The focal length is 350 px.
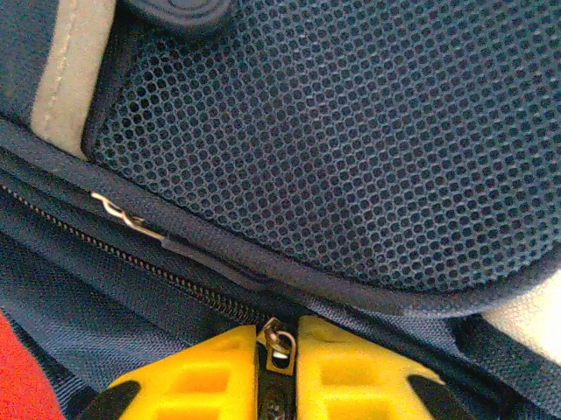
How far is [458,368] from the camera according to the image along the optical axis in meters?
0.088

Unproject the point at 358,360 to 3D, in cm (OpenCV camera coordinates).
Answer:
(1.7, 3.1, 7.1)

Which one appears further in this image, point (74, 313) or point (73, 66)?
point (74, 313)

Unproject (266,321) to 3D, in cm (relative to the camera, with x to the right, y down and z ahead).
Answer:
(-0.2, 2.8, 8.8)

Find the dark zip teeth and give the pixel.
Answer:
(158,274)

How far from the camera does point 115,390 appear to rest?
0.060 metres

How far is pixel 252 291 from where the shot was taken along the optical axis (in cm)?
8.7

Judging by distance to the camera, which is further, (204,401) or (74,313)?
(74,313)

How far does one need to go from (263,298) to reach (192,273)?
20mm

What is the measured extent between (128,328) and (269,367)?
0.142 ft

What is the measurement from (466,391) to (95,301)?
0.103m

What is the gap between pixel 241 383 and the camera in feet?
0.204

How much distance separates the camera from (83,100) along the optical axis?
71 mm

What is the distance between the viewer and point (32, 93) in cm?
7.0

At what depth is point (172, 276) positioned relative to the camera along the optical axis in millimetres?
91

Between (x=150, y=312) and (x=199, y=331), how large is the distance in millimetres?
14

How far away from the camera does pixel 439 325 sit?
8.5 cm
